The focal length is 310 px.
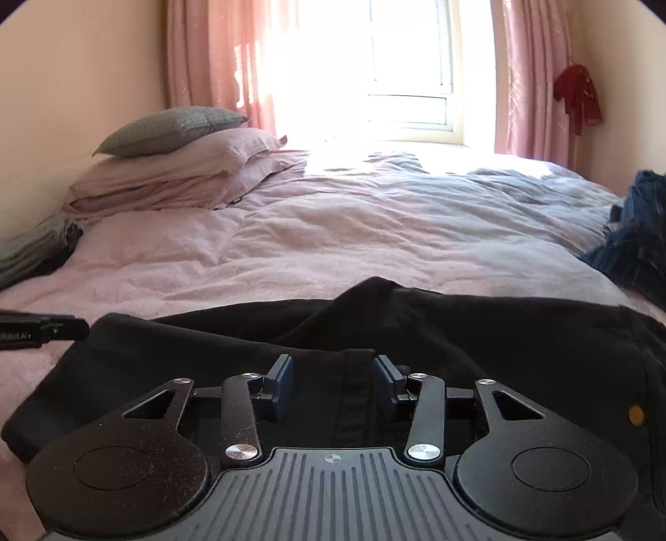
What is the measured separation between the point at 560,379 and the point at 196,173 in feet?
2.740

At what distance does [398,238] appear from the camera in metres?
0.477

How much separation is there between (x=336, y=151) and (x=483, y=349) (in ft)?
4.049

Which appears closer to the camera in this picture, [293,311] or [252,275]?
[293,311]

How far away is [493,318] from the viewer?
20.3cm

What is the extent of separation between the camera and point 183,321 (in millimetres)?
250

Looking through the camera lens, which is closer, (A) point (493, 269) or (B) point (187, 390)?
(B) point (187, 390)

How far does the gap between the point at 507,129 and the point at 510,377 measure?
1953 mm

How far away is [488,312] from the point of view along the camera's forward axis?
0.679 feet

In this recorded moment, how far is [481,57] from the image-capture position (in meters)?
1.505

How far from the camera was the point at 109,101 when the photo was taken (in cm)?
114.8

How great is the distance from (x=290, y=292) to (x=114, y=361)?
195 mm

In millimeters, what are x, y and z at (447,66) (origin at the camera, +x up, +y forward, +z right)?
(1808, 1925, 931)

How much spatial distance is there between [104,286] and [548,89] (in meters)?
2.222

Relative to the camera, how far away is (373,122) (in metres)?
2.318

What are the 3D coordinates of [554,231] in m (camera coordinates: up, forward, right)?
(0.108, 0.469, 0.416)

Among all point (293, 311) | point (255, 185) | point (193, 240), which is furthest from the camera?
point (255, 185)

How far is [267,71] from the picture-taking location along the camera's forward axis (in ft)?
4.835

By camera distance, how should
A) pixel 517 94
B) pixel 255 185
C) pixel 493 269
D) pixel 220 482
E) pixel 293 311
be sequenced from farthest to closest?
pixel 517 94 → pixel 255 185 → pixel 493 269 → pixel 293 311 → pixel 220 482

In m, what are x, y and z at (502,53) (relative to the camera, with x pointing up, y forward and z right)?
(1.443, 1.279, 1.037)

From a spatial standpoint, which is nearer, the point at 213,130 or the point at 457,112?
the point at 213,130

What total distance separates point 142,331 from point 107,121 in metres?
1.724

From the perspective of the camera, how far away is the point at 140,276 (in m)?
0.405
